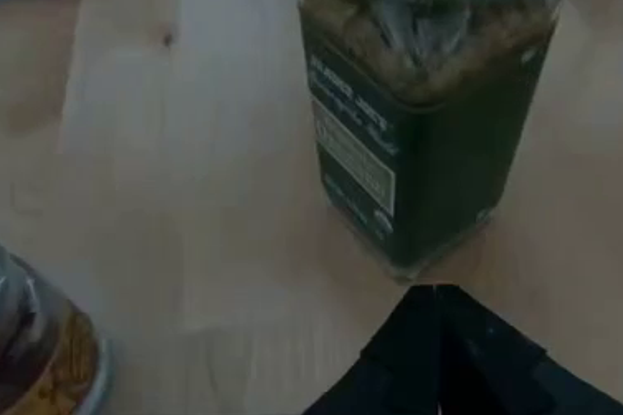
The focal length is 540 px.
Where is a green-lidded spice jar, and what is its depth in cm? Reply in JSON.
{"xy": [430, 5], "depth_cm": 10.1}
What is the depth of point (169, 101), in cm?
20.3
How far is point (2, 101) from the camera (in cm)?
20.2
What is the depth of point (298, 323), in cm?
15.6
